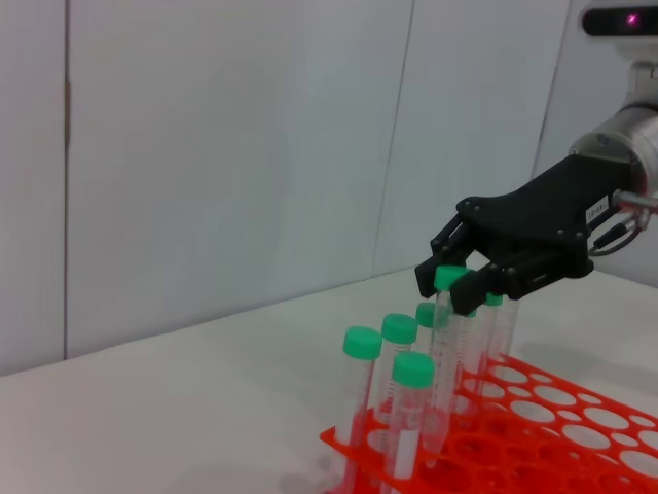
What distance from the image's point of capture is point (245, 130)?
58.4 centimetres

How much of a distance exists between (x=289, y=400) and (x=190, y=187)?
0.207 metres

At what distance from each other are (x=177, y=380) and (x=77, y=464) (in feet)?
0.395

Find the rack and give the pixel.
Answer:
(576, 437)

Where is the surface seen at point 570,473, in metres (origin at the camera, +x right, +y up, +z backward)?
(0.140, -0.126, -0.357)

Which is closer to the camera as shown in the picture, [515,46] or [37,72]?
[37,72]

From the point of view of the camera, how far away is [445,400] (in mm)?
356

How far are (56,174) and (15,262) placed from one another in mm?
72

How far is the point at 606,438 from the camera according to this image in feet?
1.407

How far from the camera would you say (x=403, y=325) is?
0.365m

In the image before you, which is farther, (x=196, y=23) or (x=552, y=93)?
(x=552, y=93)

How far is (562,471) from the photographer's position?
35.9 cm

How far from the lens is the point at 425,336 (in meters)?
0.394

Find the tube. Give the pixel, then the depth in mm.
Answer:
[442,351], 359 mm

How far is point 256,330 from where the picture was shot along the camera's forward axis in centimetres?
61.0

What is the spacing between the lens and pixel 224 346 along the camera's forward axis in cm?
57.0

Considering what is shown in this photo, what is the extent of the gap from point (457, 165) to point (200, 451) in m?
0.571

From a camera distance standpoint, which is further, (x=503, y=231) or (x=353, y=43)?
(x=353, y=43)

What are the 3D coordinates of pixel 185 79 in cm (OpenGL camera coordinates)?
(-11.4, 14.2, -52.4)
